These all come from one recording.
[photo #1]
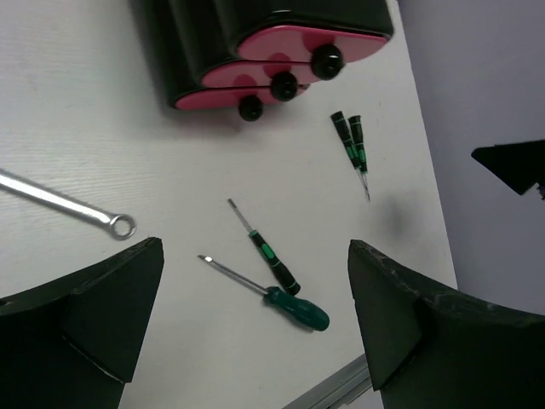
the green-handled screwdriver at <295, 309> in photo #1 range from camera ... 0.411 metres
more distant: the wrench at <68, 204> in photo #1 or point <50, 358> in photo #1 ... The wrench at <68, 204> in photo #1
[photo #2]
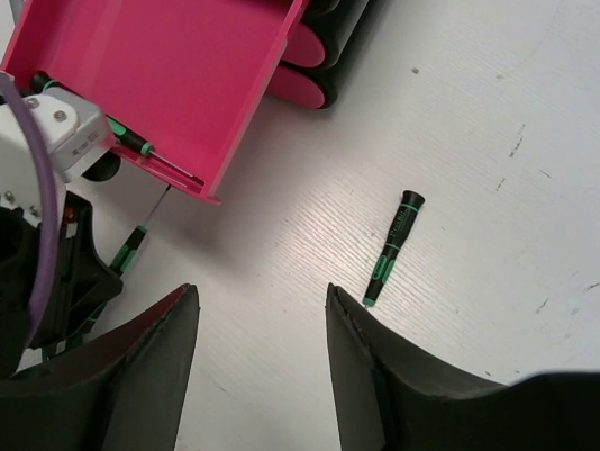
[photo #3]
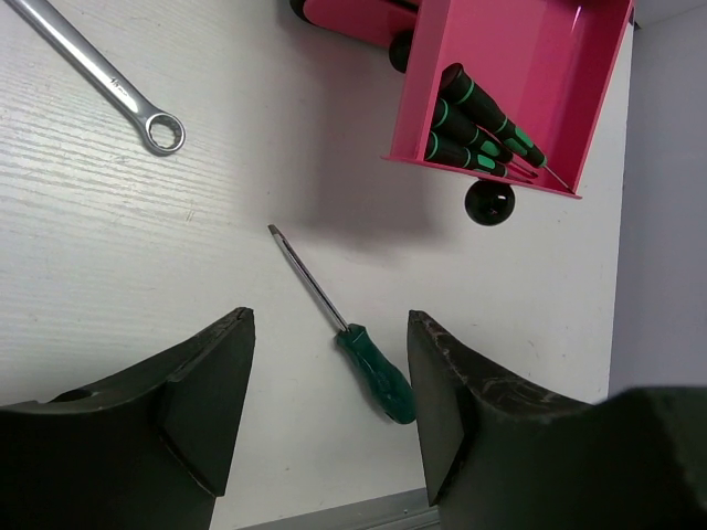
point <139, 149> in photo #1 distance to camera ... 0.339 metres
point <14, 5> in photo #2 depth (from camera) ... 0.459 metres
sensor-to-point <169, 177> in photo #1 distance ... 0.355 metres
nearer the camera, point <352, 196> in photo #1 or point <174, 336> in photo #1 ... Point <174, 336> in photo #1
